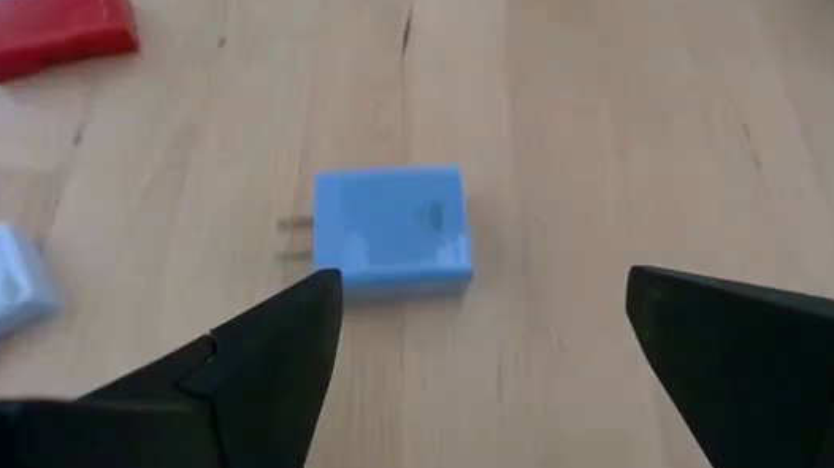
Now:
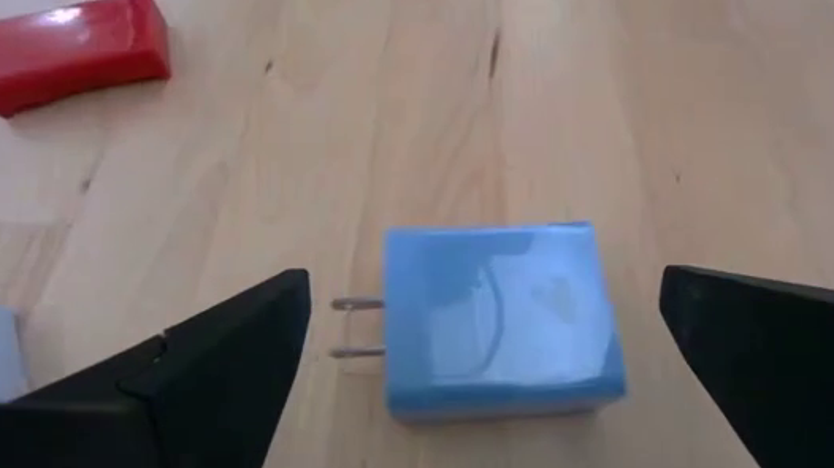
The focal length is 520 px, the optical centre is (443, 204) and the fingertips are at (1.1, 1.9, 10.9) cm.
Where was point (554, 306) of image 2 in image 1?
[430, 222]
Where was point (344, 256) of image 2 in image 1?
[287, 189]
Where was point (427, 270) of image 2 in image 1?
[346, 201]
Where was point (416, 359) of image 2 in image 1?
[335, 257]
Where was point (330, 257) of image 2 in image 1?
[276, 190]
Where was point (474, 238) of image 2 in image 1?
[380, 178]
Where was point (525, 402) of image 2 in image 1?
[408, 284]
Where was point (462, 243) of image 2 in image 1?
[371, 181]
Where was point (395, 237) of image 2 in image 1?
[323, 178]
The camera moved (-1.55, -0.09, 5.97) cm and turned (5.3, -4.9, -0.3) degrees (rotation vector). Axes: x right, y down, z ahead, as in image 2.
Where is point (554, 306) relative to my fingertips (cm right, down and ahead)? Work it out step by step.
Match in image 1: (430, 222)
Lens distortion: small
Without the rotation = (430, 222) rotated by (-5.3, 4.9, 0.3) degrees = (474, 271)
Parallax in x = 474 - 554 = -80 px
Pixels from centre = 474 - 443 = 31 px
Depth = (focal length * move right - pixels from centre * move ahead) / parallax = (520 * (-1.55) - 31 * 5.97) / (-80) = (-806 - 185.07) / (-80) = -991.07 / (-80) = 12.4 cm
Right of the camera = (x - centre x) * depth / focal length = (554 - 443) * 12.4 / 520 = 2.6 cm
Down from the camera = (y - centre y) * depth / focal length = (306 - 204) * 12.4 / 520 = 2.4 cm
Offset = (right, down, depth) - fingertips = (2.6, 2.4, 12.4) - (1.1, 1.9, 10.9) = (1.5, 0.5, 1.5) cm
Would the fingertips close on that exact spot? maybe
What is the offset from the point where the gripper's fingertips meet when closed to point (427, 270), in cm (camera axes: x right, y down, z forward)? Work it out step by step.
Match in image 1: (346, 201)
Lens distortion: small
Without the rotation = (346, 201) rotated by (-5.3, 4.9, 0.3) degrees = (391, 249)
Parallax in x = 391 - 427 = -36 px
Pixels from centre = 391 - 443 = -52 px
Depth = (focal length * move right - pixels from centre * move ahead) / parallax = (520 * (-1.55) - (-52) * 5.97) / (-36) = (-806 - (-310.44)) / (-36) = -495.56 / (-36) = 13.8 cm
Right of the camera = (x - centre x) * depth / focal length = (427 - 443) * 13.8 / 520 = -0.4 cm
Down from the camera = (y - centre y) * depth / focal length = (270 - 204) * 13.8 / 520 = 1.8 cm
Offset = (right, down, depth) - fingertips = (-0.4, 1.8, 13.8) - (1.1, 1.9, 10.9) = (-1.5, -0.1, 2.9) cm
Would the fingertips close on that exact spot? no
